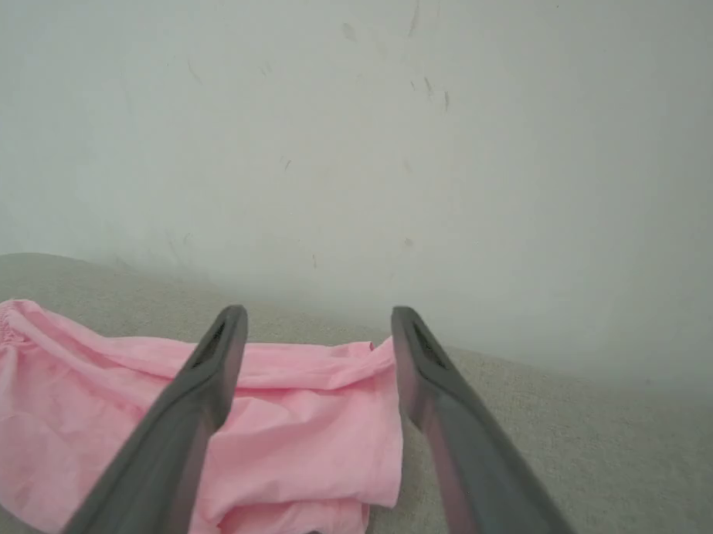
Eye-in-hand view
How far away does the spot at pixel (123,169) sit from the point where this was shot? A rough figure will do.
The depth is 56 centimetres.

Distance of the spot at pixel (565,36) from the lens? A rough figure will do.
Depth: 31 centimetres.

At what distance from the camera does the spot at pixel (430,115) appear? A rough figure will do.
Close to 37 centimetres.

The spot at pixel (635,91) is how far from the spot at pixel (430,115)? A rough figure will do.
16 centimetres or so.

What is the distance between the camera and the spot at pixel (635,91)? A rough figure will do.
31 centimetres, roughly.

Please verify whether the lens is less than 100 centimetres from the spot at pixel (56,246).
yes

